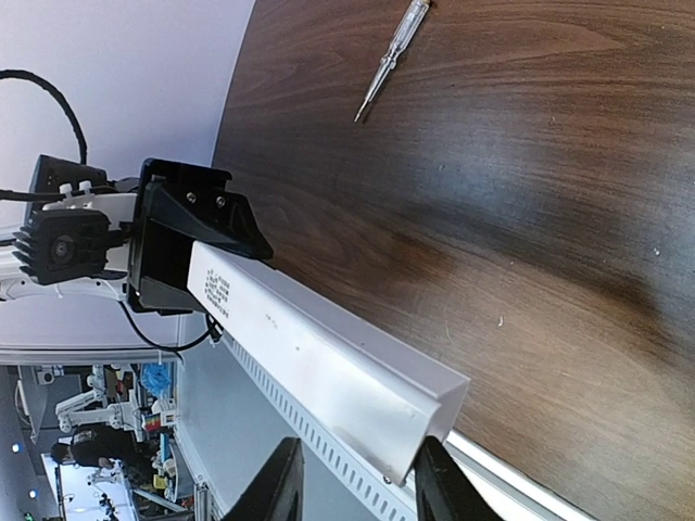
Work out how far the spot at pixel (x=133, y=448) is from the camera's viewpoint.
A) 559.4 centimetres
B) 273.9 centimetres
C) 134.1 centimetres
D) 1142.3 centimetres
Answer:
B
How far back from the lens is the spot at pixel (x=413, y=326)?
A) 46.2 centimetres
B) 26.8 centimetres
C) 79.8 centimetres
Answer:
B
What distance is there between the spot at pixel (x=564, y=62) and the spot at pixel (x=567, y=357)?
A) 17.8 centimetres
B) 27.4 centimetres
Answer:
A
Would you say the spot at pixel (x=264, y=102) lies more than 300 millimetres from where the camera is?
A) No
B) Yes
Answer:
B
